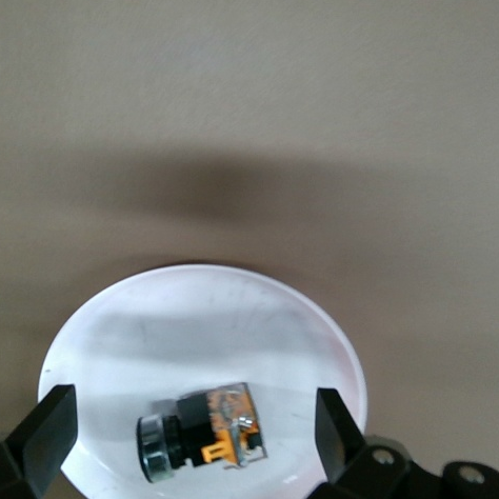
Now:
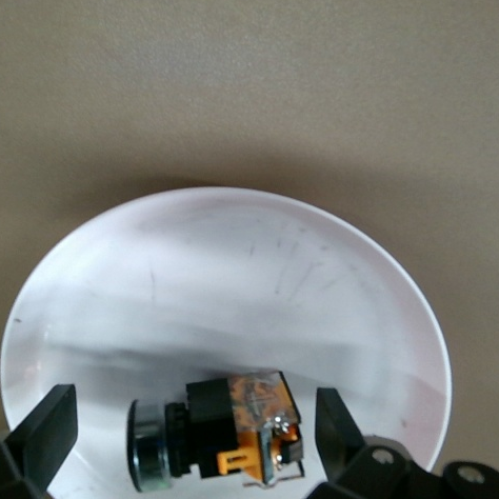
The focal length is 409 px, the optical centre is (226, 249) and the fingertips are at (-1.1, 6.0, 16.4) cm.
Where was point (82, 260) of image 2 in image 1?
[90, 321]
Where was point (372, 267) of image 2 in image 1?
[297, 303]
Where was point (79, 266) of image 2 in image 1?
[88, 326]
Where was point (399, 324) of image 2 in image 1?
[322, 340]
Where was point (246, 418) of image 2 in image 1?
[220, 421]
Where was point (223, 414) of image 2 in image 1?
[203, 420]
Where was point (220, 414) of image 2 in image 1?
[201, 420]
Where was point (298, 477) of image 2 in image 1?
[262, 458]
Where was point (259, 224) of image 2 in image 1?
[214, 281]
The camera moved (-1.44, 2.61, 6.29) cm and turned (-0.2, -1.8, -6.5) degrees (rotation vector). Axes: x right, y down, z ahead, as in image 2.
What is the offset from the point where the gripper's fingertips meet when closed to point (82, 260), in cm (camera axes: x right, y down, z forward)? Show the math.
Match in image 1: (90, 321)
Lens distortion: small
Corrected for the turn = (90, 321) rotated by (0.2, 1.8, 6.5) degrees = (97, 304)
Disparity in y = 304 - 260 = 44 px
Pixels from centre = 304 - 249 = 55 px
Depth = (focal length · move down - pixels from centre · move ahead) / disparity = (409 · 2.61 - 55 · 6.29) / 44 = (1067.49 - 345.95) / 44 = 721.54 / 44 = 16.4 cm
Right of the camera = (x - centre x) · depth / focal length = (82 - 226) · 16.4 / 409 = -5.8 cm
Down from the camera = (y - centre y) · depth / focal length = (260 - 249) · 16.4 / 409 = 0.4 cm
Offset = (right, down, depth) - fingertips = (-5.8, 0.4, 16.4) - (-1.1, 6.0, 16.4) = (-4.7, -5.6, 0.0) cm
Between the fingers? no
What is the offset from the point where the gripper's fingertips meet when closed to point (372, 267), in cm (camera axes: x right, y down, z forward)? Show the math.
Match in image 1: (297, 303)
Lens distortion: small
Corrected for the turn = (297, 303) rotated by (0.2, 1.8, 6.5) degrees = (304, 310)
Disparity in x = 304 - 372 = -68 px
Pixels from centre = 304 - 226 = 78 px
Depth = (focal length · move right - pixels from centre · move ahead) / disparity = (409 · (-1.44) - 78 · 6.29) / (-68) = (-588.96 - 490.62) / (-68) = -1079.58 / (-68) = 15.9 cm
Right of the camera = (x - centre x) · depth / focal length = (372 - 226) · 15.9 / 409 = 5.7 cm
Down from the camera = (y - centre y) · depth / focal length = (267 - 249) · 15.9 / 409 = 0.7 cm
Offset = (right, down, depth) - fingertips = (5.7, 0.7, 15.9) - (-1.1, 6.0, 16.4) = (6.8, -5.3, -0.5) cm
Between the fingers? no
